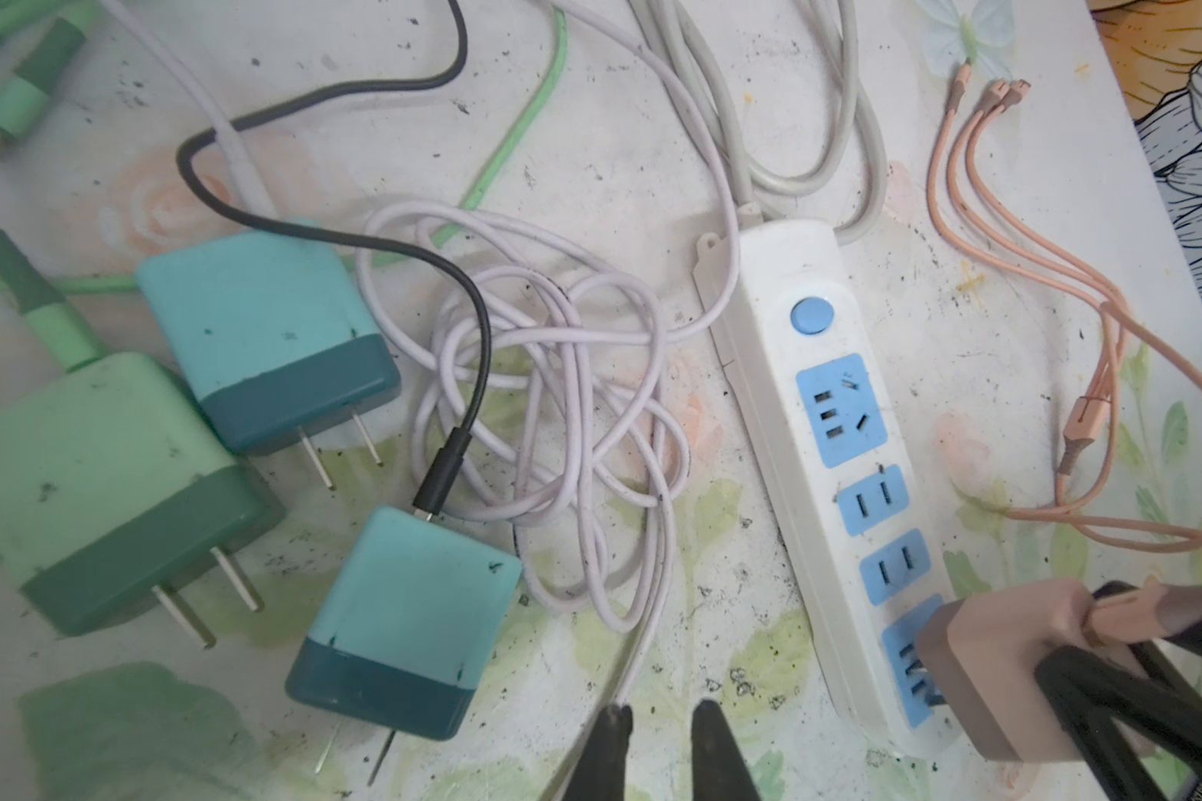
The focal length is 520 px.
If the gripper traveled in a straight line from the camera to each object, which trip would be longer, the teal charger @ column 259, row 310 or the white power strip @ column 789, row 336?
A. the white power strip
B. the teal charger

A

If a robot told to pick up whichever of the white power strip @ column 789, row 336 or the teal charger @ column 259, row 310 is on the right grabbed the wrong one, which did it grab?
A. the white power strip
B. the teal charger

B

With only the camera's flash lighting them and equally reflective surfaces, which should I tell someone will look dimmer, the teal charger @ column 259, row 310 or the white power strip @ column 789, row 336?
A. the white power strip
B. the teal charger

A

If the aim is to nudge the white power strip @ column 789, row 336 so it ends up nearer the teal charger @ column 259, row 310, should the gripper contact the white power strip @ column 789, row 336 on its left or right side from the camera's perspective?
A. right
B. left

A

